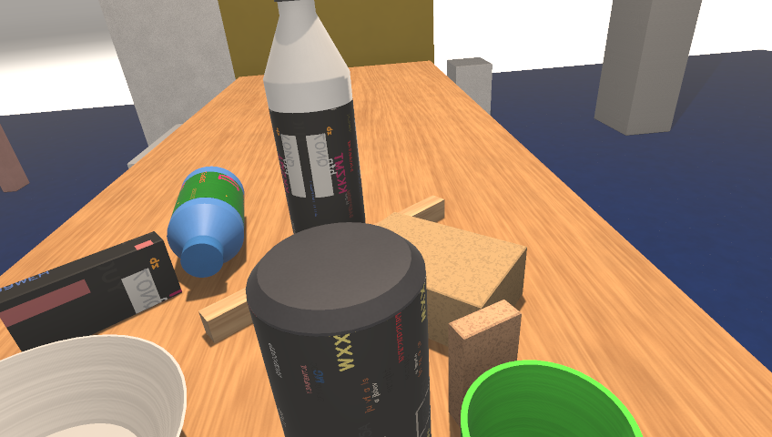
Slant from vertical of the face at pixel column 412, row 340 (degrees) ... 0
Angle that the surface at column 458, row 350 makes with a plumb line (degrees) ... 0
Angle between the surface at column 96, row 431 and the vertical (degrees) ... 90
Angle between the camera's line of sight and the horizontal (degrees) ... 28
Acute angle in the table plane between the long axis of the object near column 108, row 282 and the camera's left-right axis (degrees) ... 43
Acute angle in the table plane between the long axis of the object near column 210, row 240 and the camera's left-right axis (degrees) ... 74
